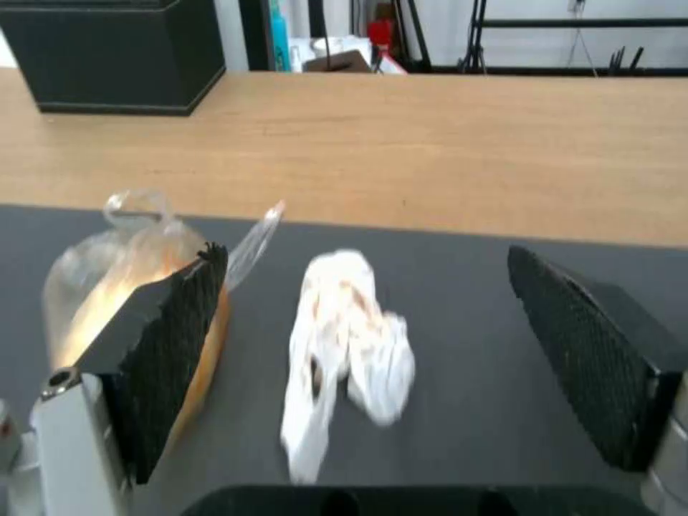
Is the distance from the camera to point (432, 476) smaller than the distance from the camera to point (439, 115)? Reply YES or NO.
YES.
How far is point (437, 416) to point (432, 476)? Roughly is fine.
24 millimeters
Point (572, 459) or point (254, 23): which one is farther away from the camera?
Point (254, 23).
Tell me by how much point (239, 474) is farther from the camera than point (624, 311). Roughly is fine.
Point (239, 474) is 85 millimeters farther back.
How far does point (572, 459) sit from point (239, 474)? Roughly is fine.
Just about 163 millimeters.
